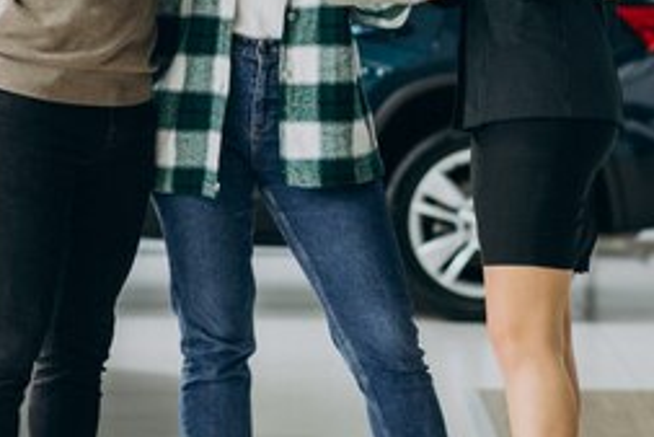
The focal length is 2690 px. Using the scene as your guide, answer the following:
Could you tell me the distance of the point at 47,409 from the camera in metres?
4.59

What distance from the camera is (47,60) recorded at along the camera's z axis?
14.1 ft

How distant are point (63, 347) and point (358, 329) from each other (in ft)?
1.66

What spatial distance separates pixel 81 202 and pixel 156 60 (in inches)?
10.5

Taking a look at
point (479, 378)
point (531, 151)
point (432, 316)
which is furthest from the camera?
point (432, 316)

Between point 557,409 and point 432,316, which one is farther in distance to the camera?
point 432,316

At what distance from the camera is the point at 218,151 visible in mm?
4469

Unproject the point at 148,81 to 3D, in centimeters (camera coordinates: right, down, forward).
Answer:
(-29, -22, 440)

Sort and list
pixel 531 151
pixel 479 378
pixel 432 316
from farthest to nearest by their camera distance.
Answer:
pixel 432 316
pixel 479 378
pixel 531 151

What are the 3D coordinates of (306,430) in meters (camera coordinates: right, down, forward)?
(-0.05, 0.55, 6.97)

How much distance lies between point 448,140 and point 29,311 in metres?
4.93

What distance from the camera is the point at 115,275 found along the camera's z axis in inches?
179

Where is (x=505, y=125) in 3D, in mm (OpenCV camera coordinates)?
(276, -144, 4171)

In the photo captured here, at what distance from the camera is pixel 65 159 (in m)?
4.35

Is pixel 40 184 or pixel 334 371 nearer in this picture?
pixel 40 184

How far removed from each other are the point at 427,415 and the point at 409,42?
15.1ft

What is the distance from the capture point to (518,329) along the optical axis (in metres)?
4.20

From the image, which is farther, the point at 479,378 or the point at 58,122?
the point at 479,378

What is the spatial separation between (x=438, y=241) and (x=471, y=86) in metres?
5.07

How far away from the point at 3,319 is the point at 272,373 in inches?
147

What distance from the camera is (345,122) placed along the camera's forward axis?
450cm

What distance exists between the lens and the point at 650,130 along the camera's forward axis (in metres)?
9.15

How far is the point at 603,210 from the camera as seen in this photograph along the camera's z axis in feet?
30.6
